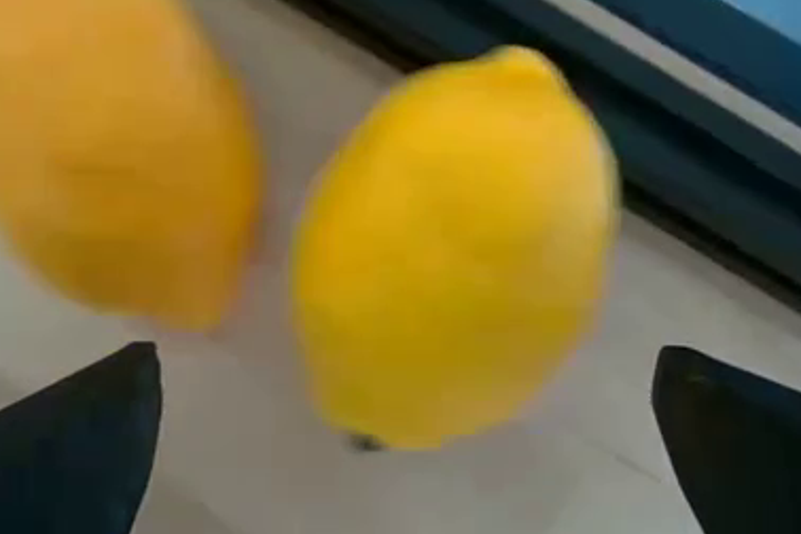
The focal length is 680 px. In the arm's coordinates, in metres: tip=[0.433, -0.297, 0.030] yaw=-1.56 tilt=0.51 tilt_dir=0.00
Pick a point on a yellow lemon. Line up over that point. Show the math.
Yellow lemon: at (458, 219)
Going straight down, the gripper lands at: (404, 383)
Error right in the picture ≈ 0.007 m
Error up in the picture ≈ 0.025 m
Picture right, in the arm's axes = (cos(yaw), sin(yaw)) = (cos(-1.56), sin(-1.56)) = (0.011, -1.000)
Picture up, in the arm's axes = (-sin(yaw), cos(yaw)) = (1.000, 0.011)
Move = error right * picture right + error up * picture up = 0.007 * (0.011, -1.000) + 0.025 * (1.000, 0.011) = (0.025, -0.007) m
Target = tip + move = (0.433, -0.297) + (0.025, -0.007) = (0.458, -0.304) m
Distance to move = sqrt(0.025^2 + (-0.007)^2) = 0.026 m
Already lined up (within 0.02 m)? 0.026 >= 0.02, so no
